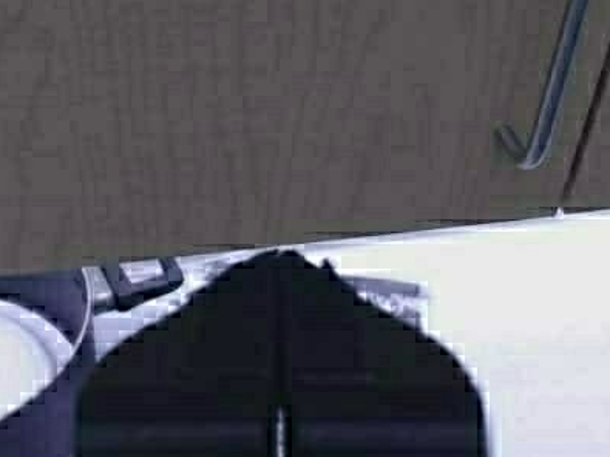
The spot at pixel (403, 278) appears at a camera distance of eight hundred eighty-three millimetres.
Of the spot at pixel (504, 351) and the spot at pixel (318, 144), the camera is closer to the spot at pixel (318, 144).
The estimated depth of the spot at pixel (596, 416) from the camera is seven hundred seventy-eight millimetres.
